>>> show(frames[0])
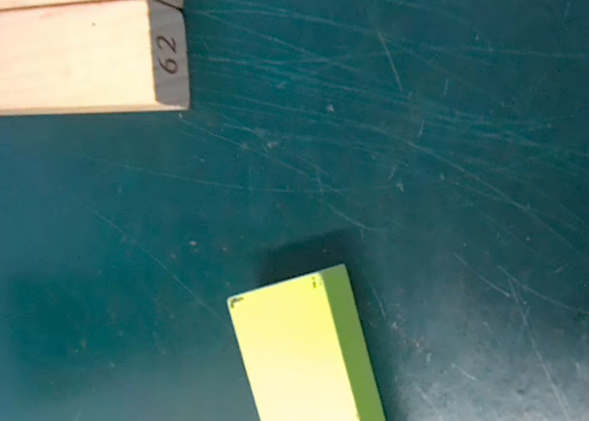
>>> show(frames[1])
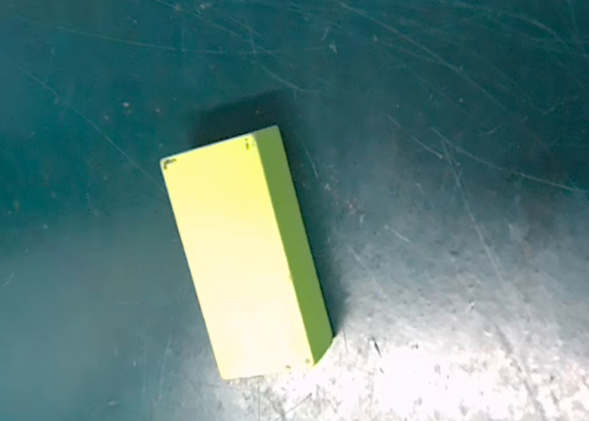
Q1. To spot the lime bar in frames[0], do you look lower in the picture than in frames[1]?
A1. yes

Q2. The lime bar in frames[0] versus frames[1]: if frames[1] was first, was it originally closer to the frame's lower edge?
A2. no

